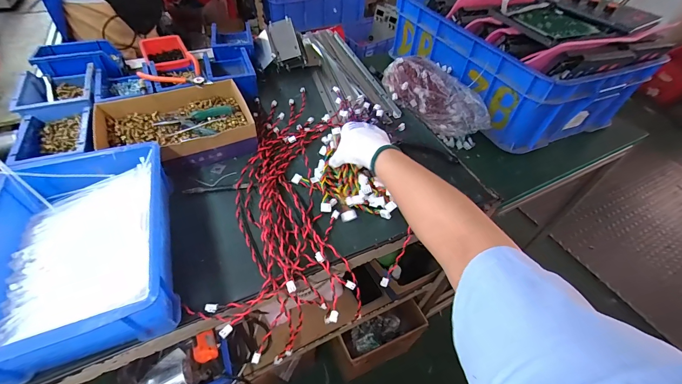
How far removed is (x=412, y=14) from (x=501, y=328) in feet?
3.159

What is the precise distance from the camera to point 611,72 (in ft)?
2.232

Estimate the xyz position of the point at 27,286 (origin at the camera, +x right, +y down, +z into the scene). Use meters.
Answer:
(-0.386, 0.116, 0.381)

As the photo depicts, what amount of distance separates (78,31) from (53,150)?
28.59 inches

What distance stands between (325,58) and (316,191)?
482 millimetres

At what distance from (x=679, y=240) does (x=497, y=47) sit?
5.778ft

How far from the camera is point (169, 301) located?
38.5 cm

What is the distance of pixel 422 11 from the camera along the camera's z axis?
35.28 inches

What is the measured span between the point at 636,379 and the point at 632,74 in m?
0.849

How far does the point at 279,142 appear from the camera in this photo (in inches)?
25.06

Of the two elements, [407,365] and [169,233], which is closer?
[169,233]

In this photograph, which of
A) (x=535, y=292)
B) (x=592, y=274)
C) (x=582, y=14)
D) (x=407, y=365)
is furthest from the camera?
(x=592, y=274)

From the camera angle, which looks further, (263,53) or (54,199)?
(263,53)

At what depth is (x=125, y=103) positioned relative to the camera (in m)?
0.615

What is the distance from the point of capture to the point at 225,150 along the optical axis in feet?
1.935

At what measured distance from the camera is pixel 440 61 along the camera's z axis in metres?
0.895

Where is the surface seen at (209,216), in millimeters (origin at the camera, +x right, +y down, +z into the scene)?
(-218, 40, 514)

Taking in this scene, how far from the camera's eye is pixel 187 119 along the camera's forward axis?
0.608m

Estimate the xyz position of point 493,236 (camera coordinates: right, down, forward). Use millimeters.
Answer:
(162, 47, 328)

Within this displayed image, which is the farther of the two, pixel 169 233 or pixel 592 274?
pixel 592 274

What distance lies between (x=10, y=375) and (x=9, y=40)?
112.4 cm

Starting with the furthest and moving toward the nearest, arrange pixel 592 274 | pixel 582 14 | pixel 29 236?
pixel 592 274 → pixel 582 14 → pixel 29 236

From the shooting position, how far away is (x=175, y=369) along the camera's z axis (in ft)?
2.001
